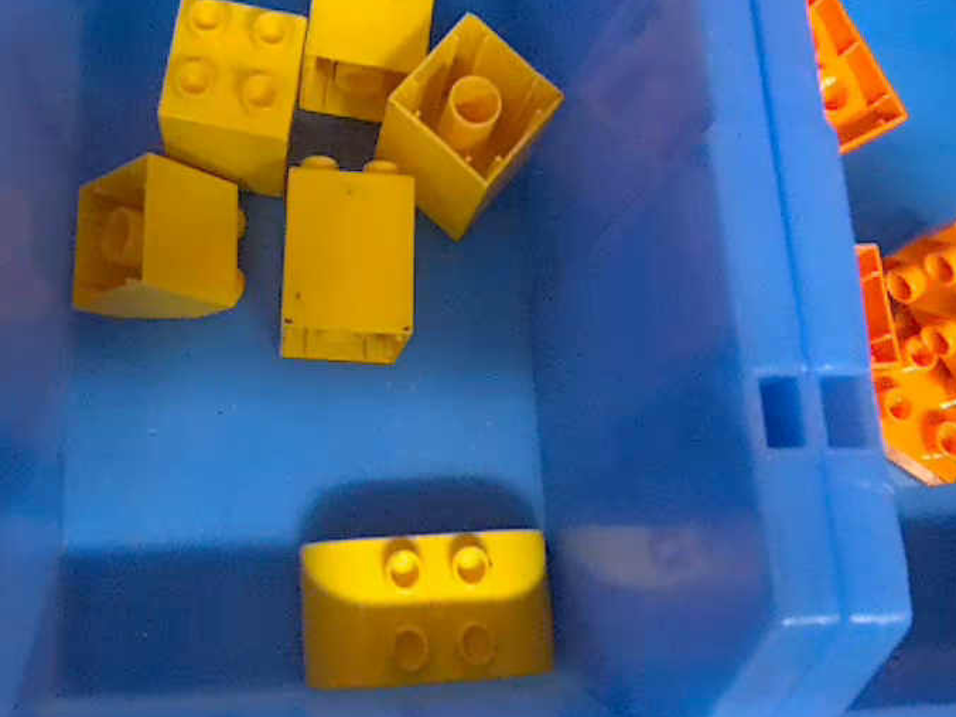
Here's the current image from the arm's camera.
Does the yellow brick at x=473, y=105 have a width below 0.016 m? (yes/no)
no

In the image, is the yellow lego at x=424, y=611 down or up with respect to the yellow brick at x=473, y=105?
down

